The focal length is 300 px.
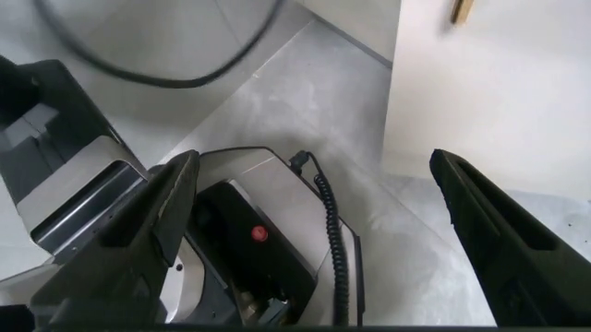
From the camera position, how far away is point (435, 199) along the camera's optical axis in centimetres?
71.3

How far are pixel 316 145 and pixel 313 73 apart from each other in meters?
0.232

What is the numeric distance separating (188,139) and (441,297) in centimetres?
82.2

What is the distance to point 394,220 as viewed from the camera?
28.75 inches

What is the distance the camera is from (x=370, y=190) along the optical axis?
30.20 inches

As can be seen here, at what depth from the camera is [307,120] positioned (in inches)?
34.39

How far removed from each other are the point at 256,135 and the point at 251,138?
1.8 cm

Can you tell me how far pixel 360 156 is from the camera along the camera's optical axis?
79.9 cm

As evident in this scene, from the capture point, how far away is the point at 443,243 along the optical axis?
2.229ft

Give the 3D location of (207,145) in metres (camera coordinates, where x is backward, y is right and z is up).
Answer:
(-0.943, -0.276, 0.065)

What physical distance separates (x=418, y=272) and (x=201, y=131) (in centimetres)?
73.5

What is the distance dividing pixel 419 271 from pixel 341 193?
25.7 centimetres

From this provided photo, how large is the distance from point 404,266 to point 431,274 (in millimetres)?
58

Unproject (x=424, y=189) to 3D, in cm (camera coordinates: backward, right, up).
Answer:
(-73.0, 31.3, -5.8)

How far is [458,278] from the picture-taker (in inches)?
26.09

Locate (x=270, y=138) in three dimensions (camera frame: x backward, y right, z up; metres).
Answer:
(-0.891, -0.074, 0.080)

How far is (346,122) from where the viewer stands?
0.839 metres

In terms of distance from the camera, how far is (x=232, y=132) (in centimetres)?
93.3
